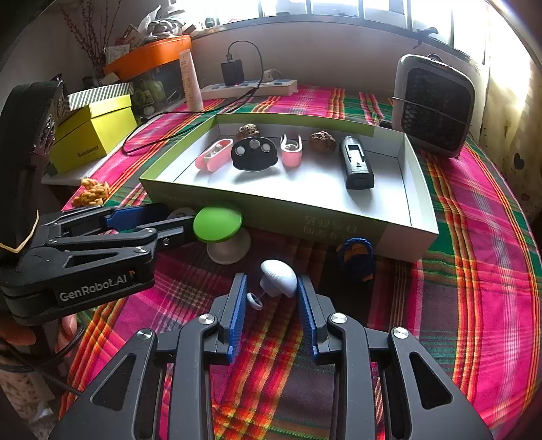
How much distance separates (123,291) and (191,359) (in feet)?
0.14

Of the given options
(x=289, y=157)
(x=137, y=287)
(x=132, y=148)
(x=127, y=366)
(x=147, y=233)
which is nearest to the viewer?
(x=127, y=366)

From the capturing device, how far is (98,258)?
68 millimetres

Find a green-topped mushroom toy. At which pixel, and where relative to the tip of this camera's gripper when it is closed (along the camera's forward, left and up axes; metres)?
[219,222], offset (-0.002, 0.032, 0.039)

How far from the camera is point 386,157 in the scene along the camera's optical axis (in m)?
0.20

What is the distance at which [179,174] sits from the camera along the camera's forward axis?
0.699 ft

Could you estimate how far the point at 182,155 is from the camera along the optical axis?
210 mm

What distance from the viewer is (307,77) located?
0.46m

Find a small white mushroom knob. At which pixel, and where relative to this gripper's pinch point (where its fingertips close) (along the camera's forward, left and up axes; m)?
[278,278], offset (-0.020, -0.004, 0.009)

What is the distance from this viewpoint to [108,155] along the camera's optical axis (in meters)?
0.33

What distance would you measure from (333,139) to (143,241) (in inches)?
7.74

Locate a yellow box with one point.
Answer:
(91,132)

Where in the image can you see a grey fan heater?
(434, 108)

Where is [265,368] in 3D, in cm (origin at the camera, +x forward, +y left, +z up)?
(9.7, 0.2, -7.8)

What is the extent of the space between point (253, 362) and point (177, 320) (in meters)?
0.06

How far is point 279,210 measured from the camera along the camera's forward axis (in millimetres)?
130

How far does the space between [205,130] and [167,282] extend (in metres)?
0.19

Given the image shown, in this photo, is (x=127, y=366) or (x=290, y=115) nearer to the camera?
(x=127, y=366)

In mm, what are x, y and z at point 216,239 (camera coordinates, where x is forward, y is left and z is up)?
(120, 31, -7)

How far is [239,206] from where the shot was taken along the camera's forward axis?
5.55 inches

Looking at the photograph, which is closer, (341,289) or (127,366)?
(127,366)
